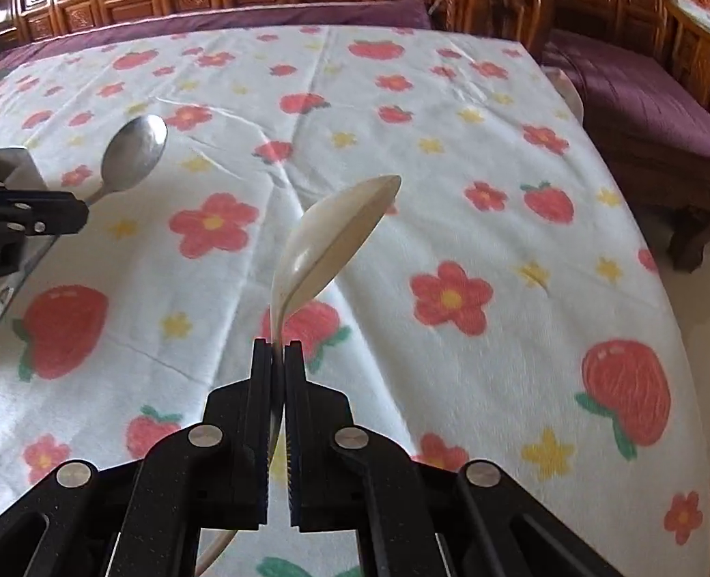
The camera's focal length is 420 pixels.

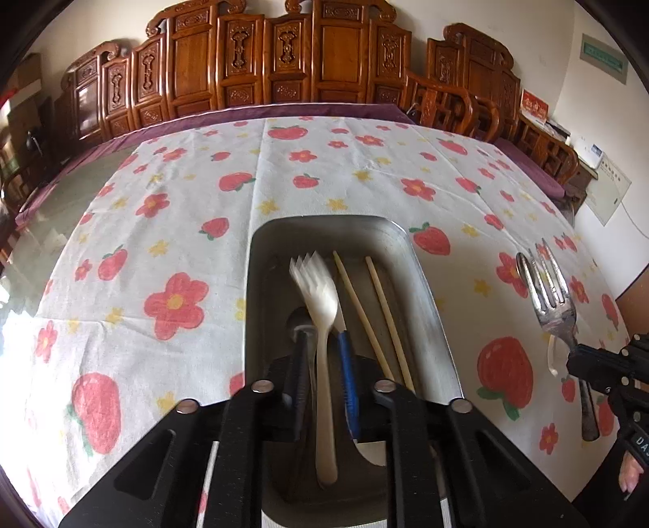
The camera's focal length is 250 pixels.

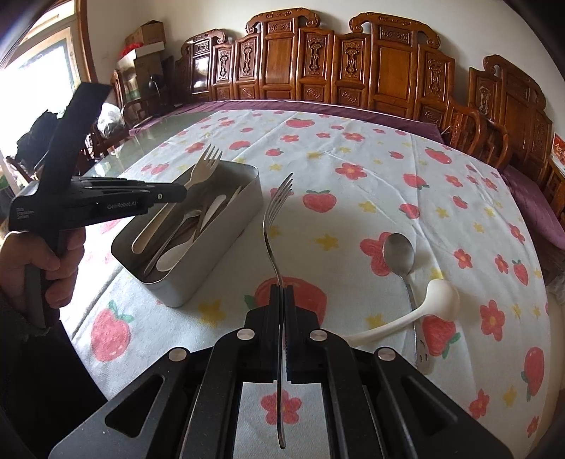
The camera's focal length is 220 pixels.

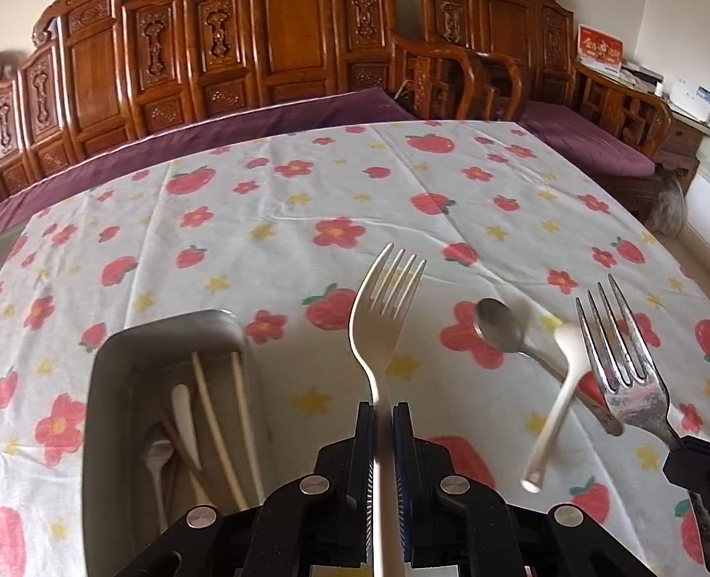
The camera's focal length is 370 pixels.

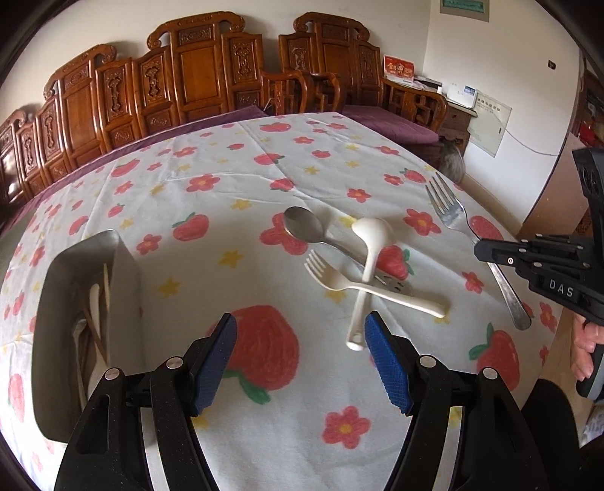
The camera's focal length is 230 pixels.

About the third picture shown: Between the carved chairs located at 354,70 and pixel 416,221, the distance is 1124 mm.
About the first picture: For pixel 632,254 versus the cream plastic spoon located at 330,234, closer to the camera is the cream plastic spoon located at 330,234.
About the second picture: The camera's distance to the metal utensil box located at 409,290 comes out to 188 mm.
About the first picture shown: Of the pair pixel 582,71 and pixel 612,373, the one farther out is pixel 582,71.
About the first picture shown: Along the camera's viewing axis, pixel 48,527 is 45 mm out.
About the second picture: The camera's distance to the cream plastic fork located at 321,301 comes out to 183 mm.
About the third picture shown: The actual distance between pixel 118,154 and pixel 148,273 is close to 676 mm.
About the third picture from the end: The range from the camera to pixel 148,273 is 245 mm.
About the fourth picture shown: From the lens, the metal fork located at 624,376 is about 102 mm away.
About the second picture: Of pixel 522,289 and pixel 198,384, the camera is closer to pixel 198,384.
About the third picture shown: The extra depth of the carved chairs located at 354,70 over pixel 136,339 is 709 mm.
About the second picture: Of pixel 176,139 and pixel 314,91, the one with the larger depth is pixel 314,91.
